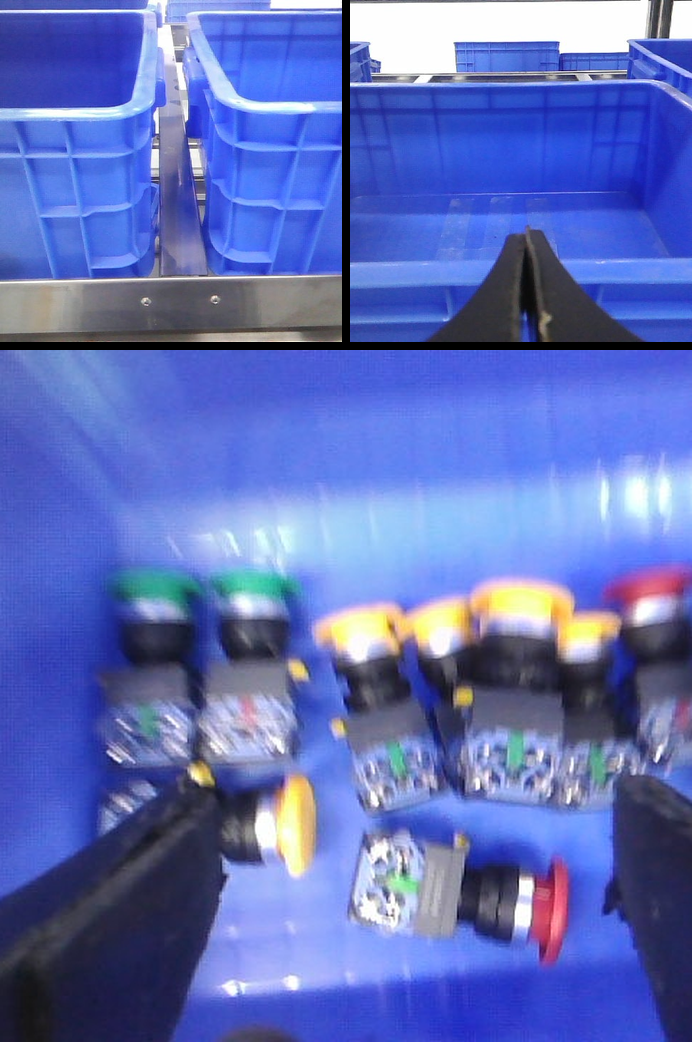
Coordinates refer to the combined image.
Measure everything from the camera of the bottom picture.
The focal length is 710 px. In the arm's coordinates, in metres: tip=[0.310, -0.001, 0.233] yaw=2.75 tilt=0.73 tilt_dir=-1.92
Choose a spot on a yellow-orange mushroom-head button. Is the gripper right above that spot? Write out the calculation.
Yellow-orange mushroom-head button: pixel (294, 823)
Where the gripper would land: (407, 911)
Offset right in the picture: about -0.042 m
Offset up in the picture: about 0.028 m
Picture right, in the arm's axes = (cos(yaw), sin(yaw)) = (cos(2.75), sin(2.75)) = (-0.924, 0.382)
Picture up, in the arm's axes = (-sin(yaw), cos(yaw)) = (-0.382, -0.924)
Move = offset right * picture right + offset up * picture up = -0.042 * (-0.924, 0.382) + 0.028 * (-0.382, -0.924) = (0.028, -0.042) m
Target = tip + move = (0.310, -0.001) + (0.028, -0.042) = (0.338, -0.043) m
Distance to move = sqrt(0.028^2 + (-0.042)^2) = 0.050 m
Lined up (within 0.02 m)? 0.050 >= 0.02, so no
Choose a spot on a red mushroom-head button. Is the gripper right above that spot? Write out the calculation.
Red mushroom-head button: pixel (551, 910)
Where the gripper would land: (407, 911)
Offset right in the picture: about 0.053 m
Offset up in the picture: about 0.002 m
Picture right, in the arm's axes = (cos(yaw), sin(yaw)) = (cos(2.75), sin(2.75)) = (-0.924, 0.382)
Picture up, in the arm's axes = (-sin(yaw), cos(yaw)) = (-0.382, -0.924)
Move = offset right * picture right + offset up * picture up = 0.053 * (-0.924, 0.382) + 0.002 * (-0.382, -0.924) = (-0.050, 0.018) m
Target = tip + move = (0.310, -0.001) + (-0.050, 0.018) = (0.260, 0.017) m
Distance to move = sqrt((-0.050)^2 + 0.018^2) = 0.053 m
Lined up (within 0.02 m)? 0.053 >= 0.02, so no
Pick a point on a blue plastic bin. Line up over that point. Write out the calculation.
Blue plastic bin: pixel (421, 480)
Where the gripper would land: (407, 911)
Offset right in the picture: about 0.002 m
Offset up in the picture: about 0.168 m
Picture right, in the arm's axes = (cos(yaw), sin(yaw)) = (cos(2.75), sin(2.75)) = (-0.924, 0.382)
Picture up, in the arm's axes = (-sin(yaw), cos(yaw)) = (-0.382, -0.924)
Move = offset right * picture right + offset up * picture up = 0.002 * (-0.924, 0.382) + 0.168 * (-0.382, -0.924) = (-0.066, -0.154) m
Target = tip + move = (0.310, -0.001) + (-0.066, -0.154) = (0.244, -0.155) m
Distance to move = sqrt((-0.066)^2 + (-0.154)^2) = 0.168 m
Lined up to begin with (within 0.02 m)? 0.168 >= 0.02, so no
